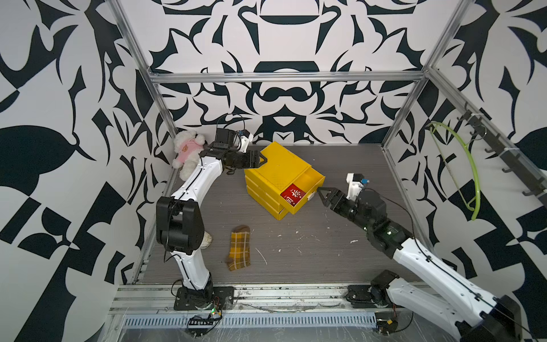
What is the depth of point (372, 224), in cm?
57.2
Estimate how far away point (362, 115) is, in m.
1.128
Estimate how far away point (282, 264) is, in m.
0.833
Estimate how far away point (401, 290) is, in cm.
60.9
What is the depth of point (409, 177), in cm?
106.5
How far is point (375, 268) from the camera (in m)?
0.814
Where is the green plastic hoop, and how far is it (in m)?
(438, 124), 0.847 m
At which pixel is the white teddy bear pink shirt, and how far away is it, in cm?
(188, 144), 109.3 cm
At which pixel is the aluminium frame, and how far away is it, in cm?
(427, 76), 90.5 cm
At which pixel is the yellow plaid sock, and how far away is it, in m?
(239, 257), 0.832 m
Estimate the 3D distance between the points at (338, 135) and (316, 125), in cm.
15.8
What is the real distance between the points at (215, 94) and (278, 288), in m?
0.873
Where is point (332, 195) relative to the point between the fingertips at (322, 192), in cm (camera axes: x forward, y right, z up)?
-9.5, 1.2, 0.1
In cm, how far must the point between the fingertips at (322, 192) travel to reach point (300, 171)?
12.2
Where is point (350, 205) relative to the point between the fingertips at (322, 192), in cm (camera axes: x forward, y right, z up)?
-11.2, 6.1, -2.8
